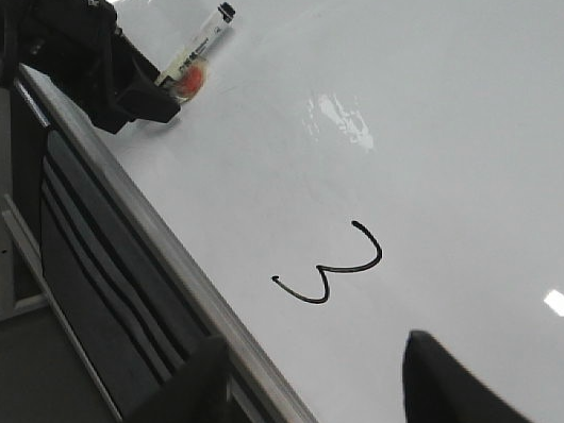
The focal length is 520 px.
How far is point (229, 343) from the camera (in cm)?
10.6
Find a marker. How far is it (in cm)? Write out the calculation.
Location: (183, 78)
Edges: (170, 93), (231, 21)
Size in pixels = √((231 − 170)² + (93 − 21)²) = 94 px
Real size ≈ 8.4 cm
Distance = focal length × real size / size in pixels = 520 × 8.4 / 94 = 46.5 cm
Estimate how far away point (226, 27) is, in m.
0.46
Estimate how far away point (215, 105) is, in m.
0.46
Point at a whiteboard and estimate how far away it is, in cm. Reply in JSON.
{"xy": [474, 122], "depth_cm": 35.1}
